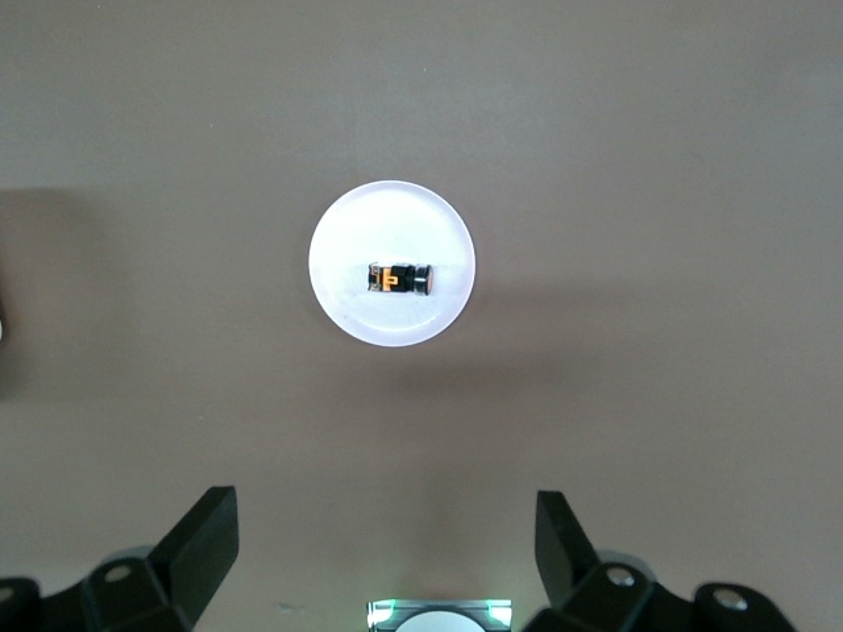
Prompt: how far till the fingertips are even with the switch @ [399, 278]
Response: Looks like 39.1 centimetres.

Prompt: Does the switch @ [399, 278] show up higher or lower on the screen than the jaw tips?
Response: The switch @ [399, 278] is higher in the frame.

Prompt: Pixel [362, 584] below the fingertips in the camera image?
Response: Yes.

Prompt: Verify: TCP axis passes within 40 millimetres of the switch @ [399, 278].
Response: No.

